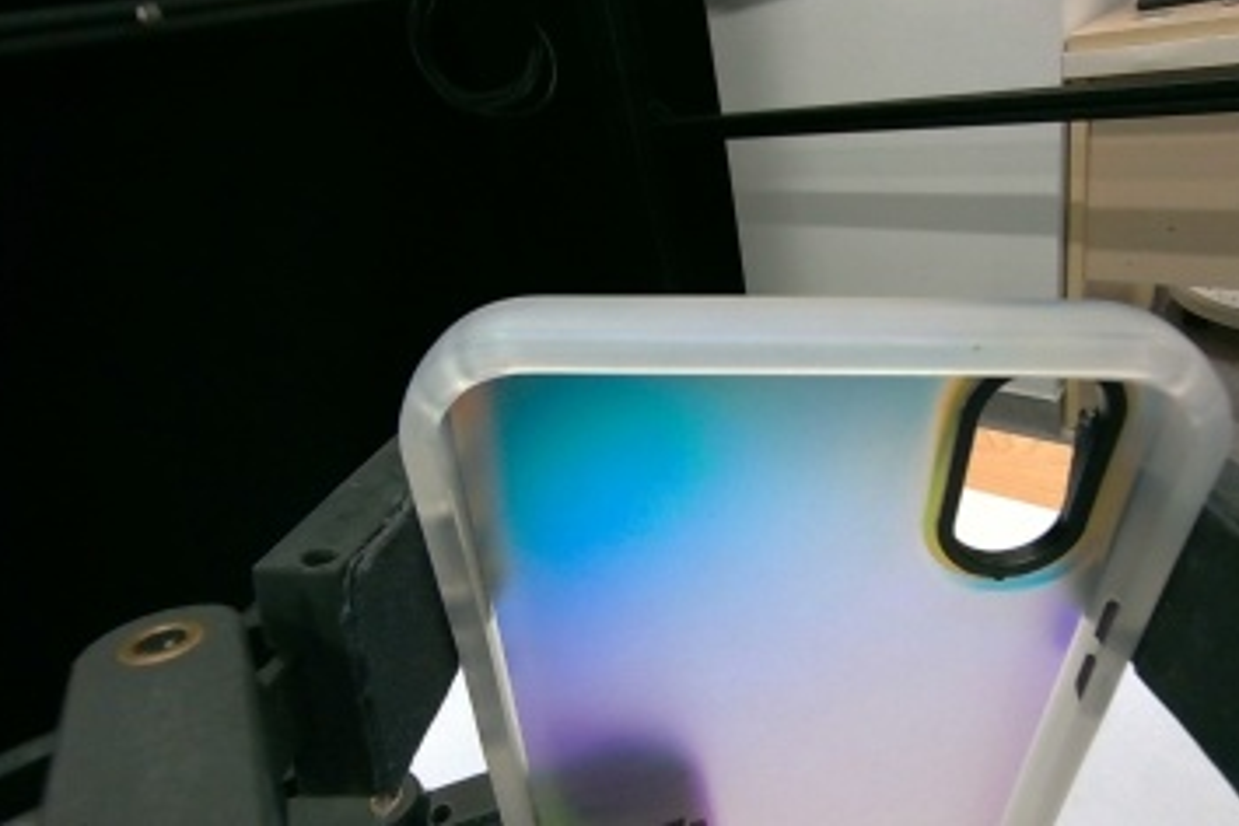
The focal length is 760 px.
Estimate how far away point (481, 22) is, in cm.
138.1
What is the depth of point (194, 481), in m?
1.160
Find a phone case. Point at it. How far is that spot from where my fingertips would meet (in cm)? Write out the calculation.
Where the fingertips would meet: at (775, 449), depth ≈ 11.2 cm
Phone case: at (757, 659), depth ≈ 8.1 cm
Ahead = object depth − fingertip depth = 8.1 − 11.2 = -3.1 cm
Right of the fingertips ≈ -0.4 cm
Down from the fingertips ≈ 2.1 cm
Distance = √(ahead² + right² + down²) = √((-3.1)² + (-0.4)² + 2.1²) = 3.8 cm
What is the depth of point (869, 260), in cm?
165.8
